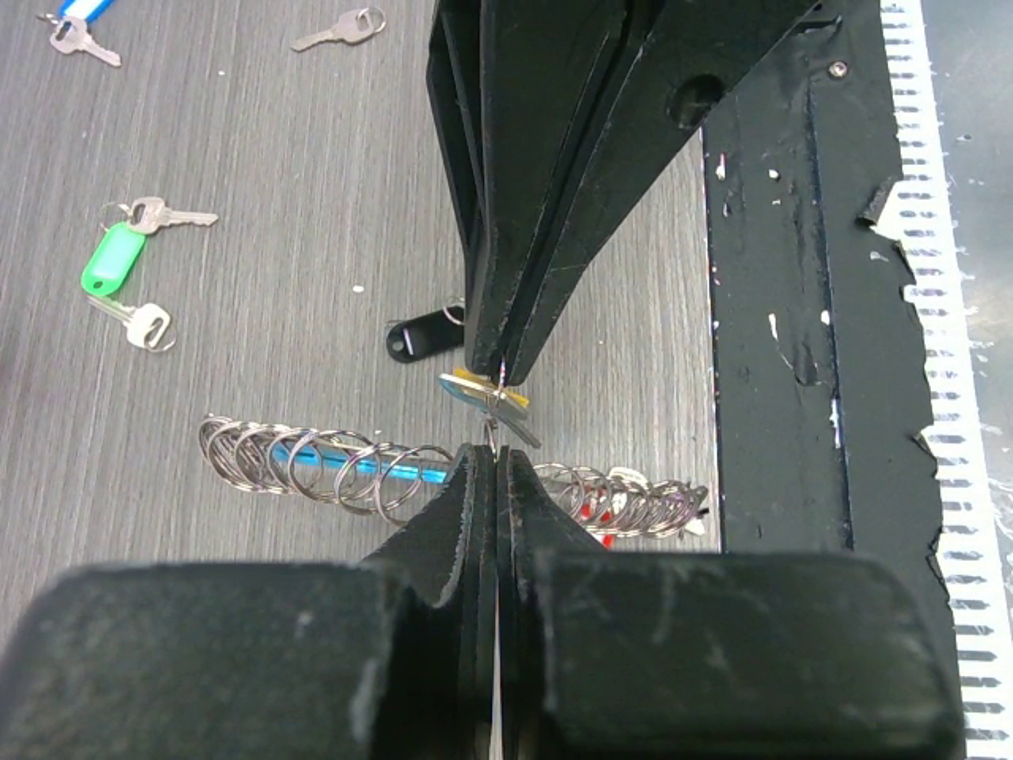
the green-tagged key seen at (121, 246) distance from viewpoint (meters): 0.351
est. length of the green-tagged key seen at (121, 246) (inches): 1.6
